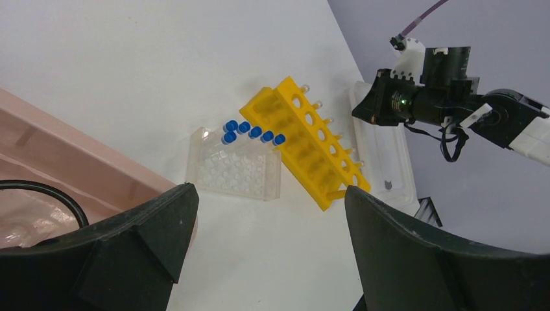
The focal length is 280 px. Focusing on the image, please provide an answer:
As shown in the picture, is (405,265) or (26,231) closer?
(405,265)

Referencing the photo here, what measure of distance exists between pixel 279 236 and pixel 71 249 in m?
0.393

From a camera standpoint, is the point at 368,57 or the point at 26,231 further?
the point at 368,57

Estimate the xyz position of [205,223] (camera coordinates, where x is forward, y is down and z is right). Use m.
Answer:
(0.370, 0.085, -0.097)

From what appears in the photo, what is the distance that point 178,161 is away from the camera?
14.46 inches

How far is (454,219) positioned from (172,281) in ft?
2.777

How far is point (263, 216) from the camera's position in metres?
0.430

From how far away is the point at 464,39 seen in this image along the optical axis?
595 mm

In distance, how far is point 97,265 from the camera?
0.070m

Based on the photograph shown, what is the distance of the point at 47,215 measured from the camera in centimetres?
26.9

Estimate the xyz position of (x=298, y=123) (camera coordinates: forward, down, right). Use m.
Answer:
(0.405, -0.051, 0.029)

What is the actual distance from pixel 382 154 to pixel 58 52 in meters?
0.638

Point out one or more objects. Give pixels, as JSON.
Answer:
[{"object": "black wire ring", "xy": [47, 190]}]

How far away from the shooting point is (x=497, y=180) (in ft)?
2.182

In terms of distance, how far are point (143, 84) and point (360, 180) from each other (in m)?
0.350

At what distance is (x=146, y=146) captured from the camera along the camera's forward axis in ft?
1.140

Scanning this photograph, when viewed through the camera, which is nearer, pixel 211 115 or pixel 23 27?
pixel 23 27

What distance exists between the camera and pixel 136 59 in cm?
36.5
